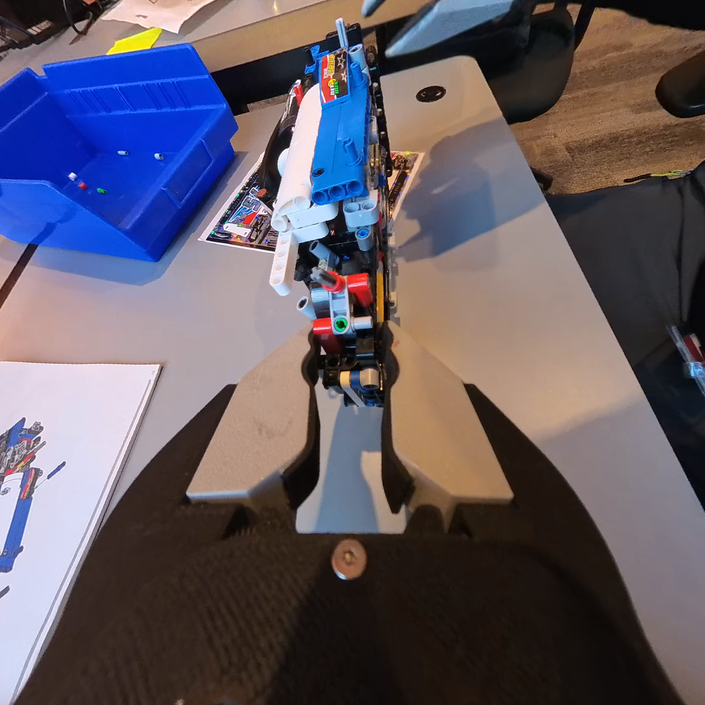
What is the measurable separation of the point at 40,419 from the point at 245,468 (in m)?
0.30

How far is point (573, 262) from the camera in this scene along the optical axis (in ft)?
0.73

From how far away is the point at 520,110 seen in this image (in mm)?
714

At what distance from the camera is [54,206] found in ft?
0.84

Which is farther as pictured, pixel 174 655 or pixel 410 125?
pixel 410 125

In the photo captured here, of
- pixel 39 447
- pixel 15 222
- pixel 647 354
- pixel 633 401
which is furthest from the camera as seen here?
pixel 15 222

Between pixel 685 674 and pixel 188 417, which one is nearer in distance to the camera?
pixel 685 674

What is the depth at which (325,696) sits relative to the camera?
37mm

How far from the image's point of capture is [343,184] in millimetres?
119

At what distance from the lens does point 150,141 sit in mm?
411

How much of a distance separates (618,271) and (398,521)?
1.111 feet

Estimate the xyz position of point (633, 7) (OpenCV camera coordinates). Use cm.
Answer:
(21.5, -26.4, 22.7)

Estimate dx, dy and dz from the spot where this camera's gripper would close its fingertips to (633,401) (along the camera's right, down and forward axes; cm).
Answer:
(16.6, 4.4, 2.2)

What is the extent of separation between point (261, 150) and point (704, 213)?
493 millimetres

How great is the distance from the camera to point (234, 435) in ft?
0.25

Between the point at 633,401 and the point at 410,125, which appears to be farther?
the point at 410,125

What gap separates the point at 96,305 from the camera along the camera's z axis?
1.010ft

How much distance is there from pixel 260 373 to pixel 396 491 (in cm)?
5.5

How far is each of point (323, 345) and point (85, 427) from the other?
241 mm

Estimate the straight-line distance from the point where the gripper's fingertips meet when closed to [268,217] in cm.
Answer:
22.8

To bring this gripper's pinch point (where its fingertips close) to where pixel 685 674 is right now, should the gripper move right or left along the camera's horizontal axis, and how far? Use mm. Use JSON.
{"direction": "right", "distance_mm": 141}

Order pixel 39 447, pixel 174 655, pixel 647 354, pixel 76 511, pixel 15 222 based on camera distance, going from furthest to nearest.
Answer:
pixel 15 222 > pixel 647 354 > pixel 39 447 > pixel 76 511 > pixel 174 655

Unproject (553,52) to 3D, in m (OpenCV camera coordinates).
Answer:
(0.483, -0.720, 0.709)

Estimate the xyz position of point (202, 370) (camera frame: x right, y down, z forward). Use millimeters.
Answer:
(-124, 15, 245)

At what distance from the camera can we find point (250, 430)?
0.255 feet

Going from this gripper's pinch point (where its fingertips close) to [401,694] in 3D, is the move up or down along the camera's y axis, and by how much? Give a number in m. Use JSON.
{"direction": "down", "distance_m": 0.058}

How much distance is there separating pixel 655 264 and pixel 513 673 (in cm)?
40.7
